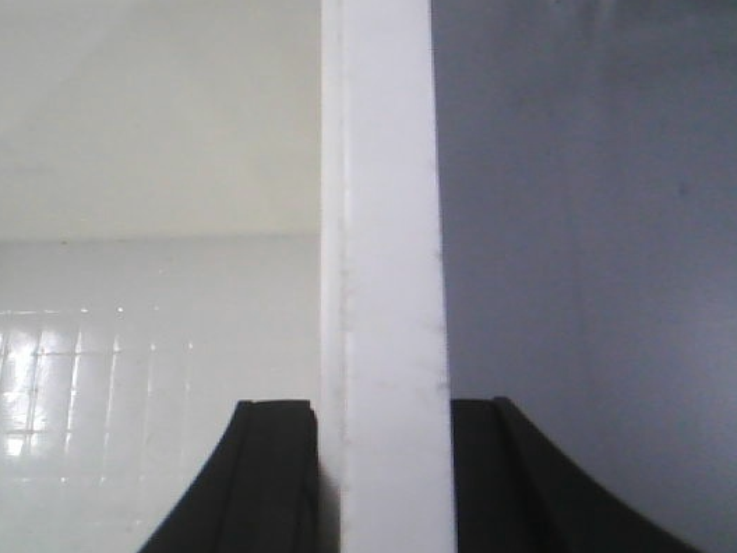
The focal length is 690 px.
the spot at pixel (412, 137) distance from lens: 0.105 m
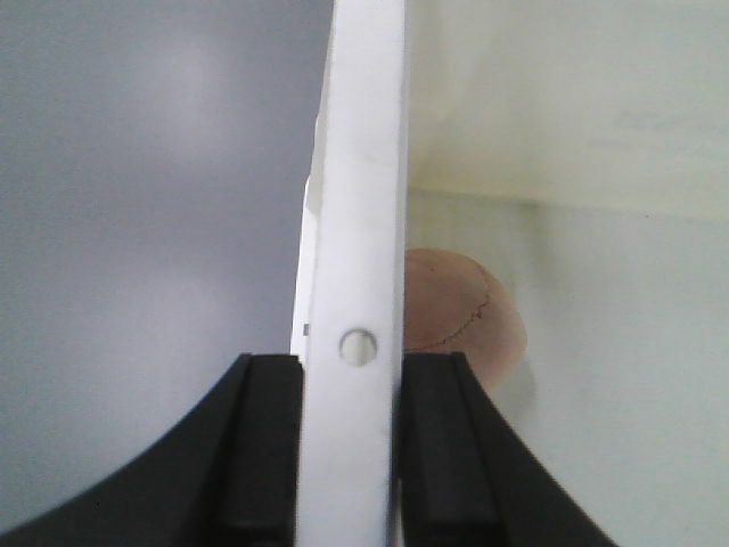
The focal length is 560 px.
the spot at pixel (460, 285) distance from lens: 0.274 m
